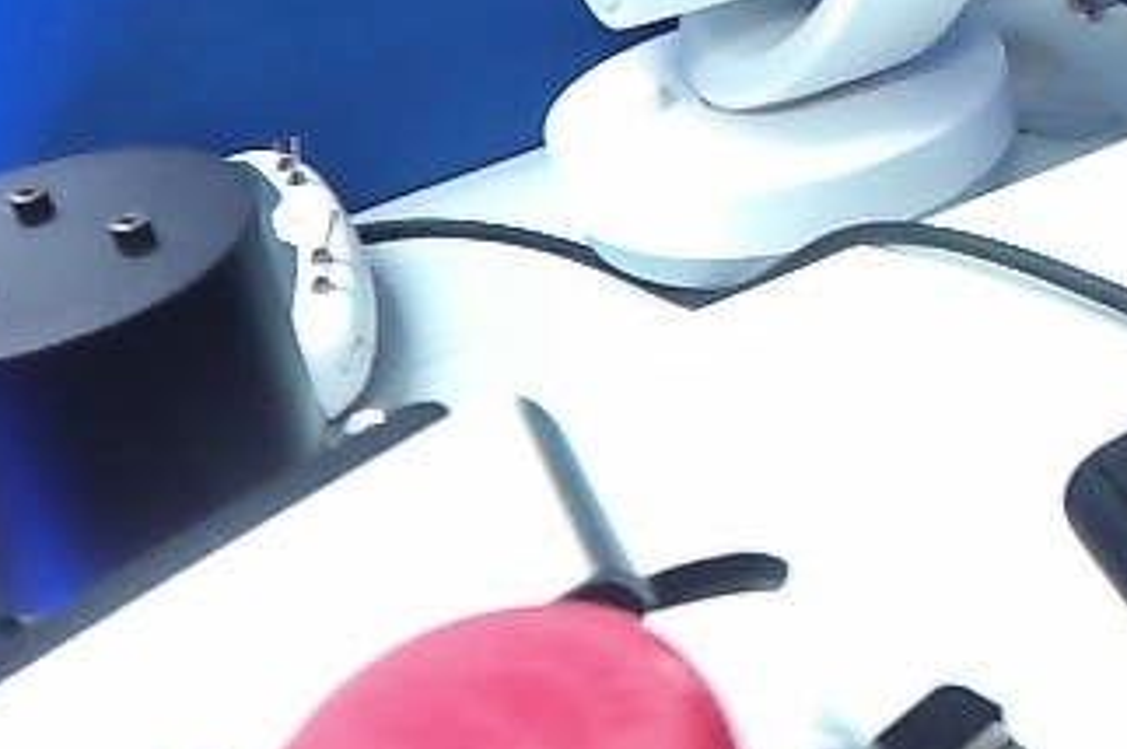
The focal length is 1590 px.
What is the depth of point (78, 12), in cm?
73.0
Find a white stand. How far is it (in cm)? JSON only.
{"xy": [691, 194], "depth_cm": 63.6}
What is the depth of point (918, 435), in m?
0.464
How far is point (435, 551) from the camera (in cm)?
14.4
